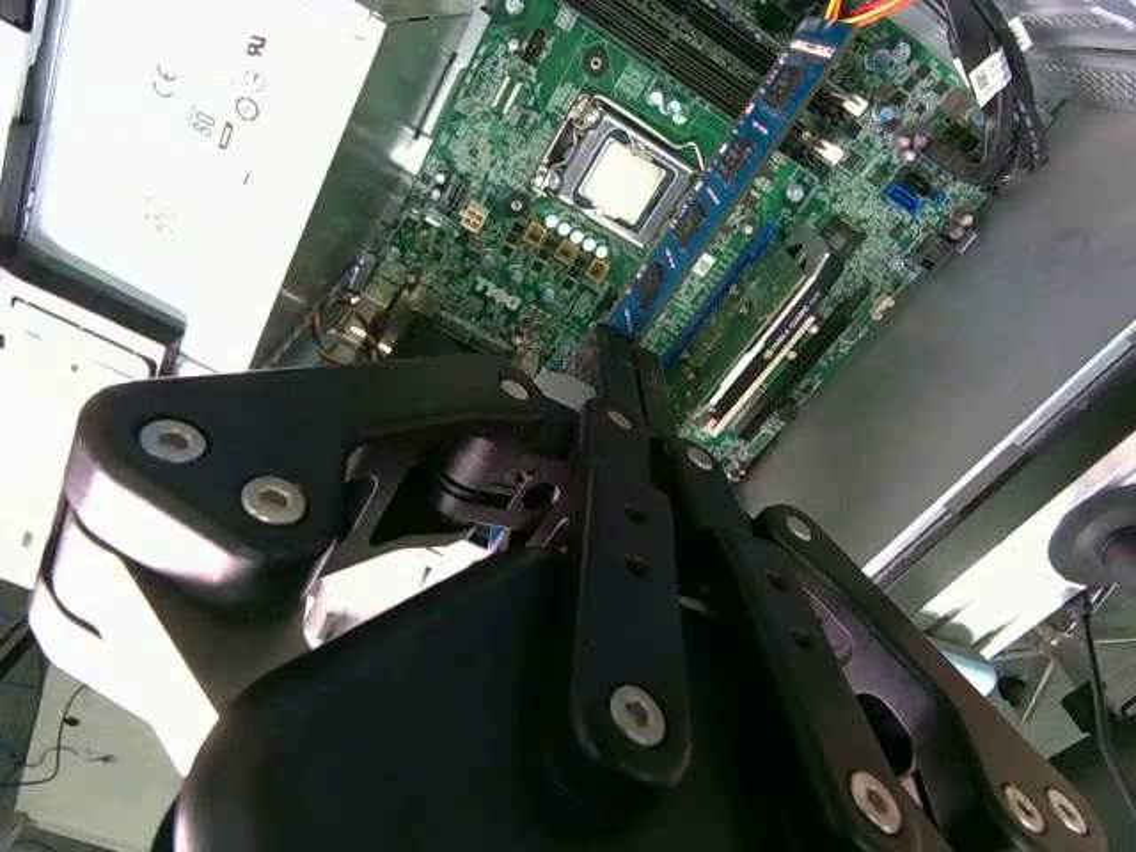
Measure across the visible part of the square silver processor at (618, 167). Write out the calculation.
Physical size ≈ 4.9 cm
Edge pixels: (591, 218), (642, 124)
Apparent size = √((642 − 591)² + (218 − 124)²) = 107 px
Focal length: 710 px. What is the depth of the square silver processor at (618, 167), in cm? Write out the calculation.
Distance = focal length × physical size / apparent size = 710 × 4.9 / 107 = 32.5 cm
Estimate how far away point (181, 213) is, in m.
0.216
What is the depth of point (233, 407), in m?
0.084
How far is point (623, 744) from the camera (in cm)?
6.3
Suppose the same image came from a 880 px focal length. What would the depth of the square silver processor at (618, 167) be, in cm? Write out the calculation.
Distance = focal length × physical size / apparent size = 880 × 4.9 / 107 = 40.3 cm
